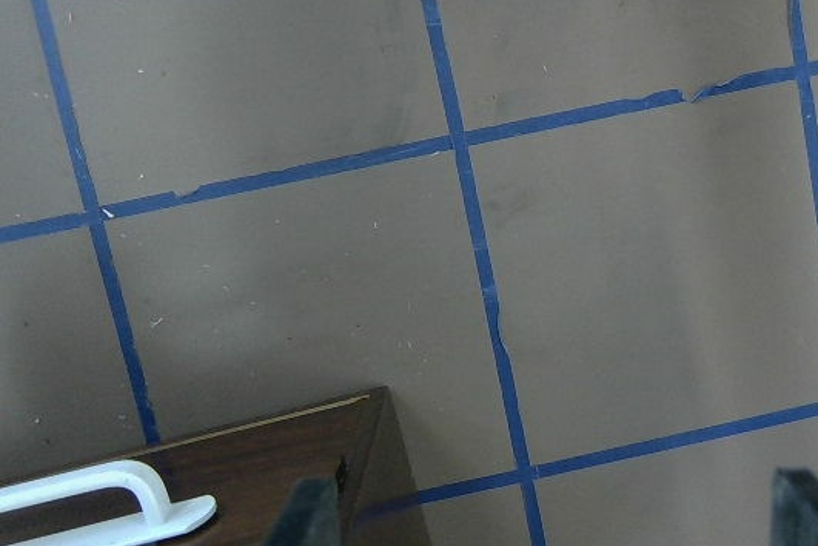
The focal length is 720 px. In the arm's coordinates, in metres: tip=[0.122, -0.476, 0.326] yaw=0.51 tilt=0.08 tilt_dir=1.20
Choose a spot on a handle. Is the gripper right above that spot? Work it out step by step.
Handle: at (162, 520)
Going straight down, the gripper lands at: (488, 289)
Error right in the image ≈ -0.169 m
Error up in the image ≈ -0.093 m
Image right, in the arm's axes = (cos(yaw), sin(yaw)) = (cos(0.51), sin(0.51)) = (0.873, 0.488)
Image up, in the arm's axes = (-sin(yaw), cos(yaw)) = (-0.488, 0.873)
Move = error right × image right + error up × image up = -0.169 × (0.873, 0.488) + (-0.093) × (-0.488, 0.873) = (-0.102, -0.164) m
Goal = tip + move = (0.122, -0.476) + (-0.102, -0.164) = (0.020, -0.640) m
Distance to move = √((-0.102)² + (-0.164)²) = 0.193 m
Lined up (within 0.02 m)? 0.193 ≥ 0.02, so no
